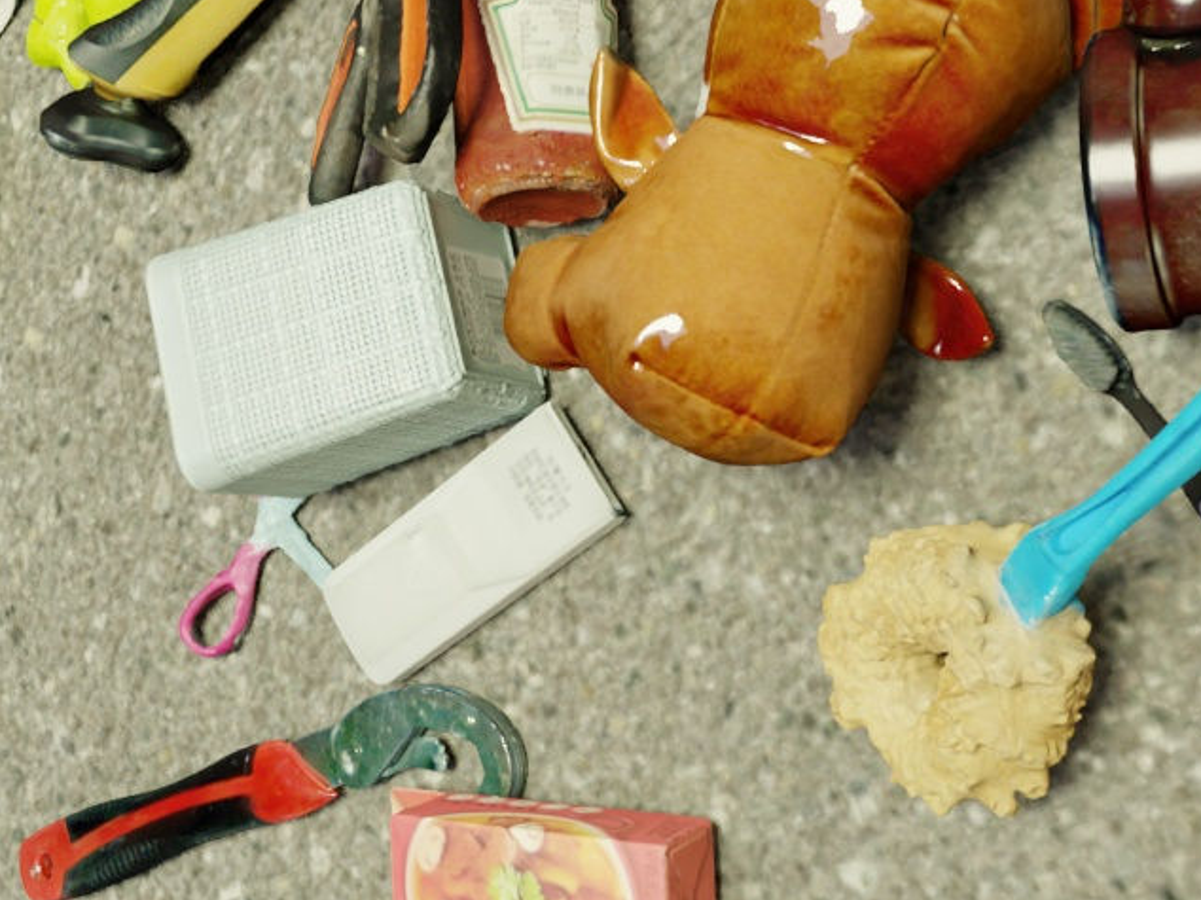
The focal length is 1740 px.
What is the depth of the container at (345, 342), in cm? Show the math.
Edges: (158, 364), (514, 248)
Physical size ≈ 13.5 cm
Size in pixels = √((514 - 158)² + (364 - 248)²) = 374 px
Distance = focal length · physical size / size in pixels = 1740 · 13.5 / 374 = 62.8 cm
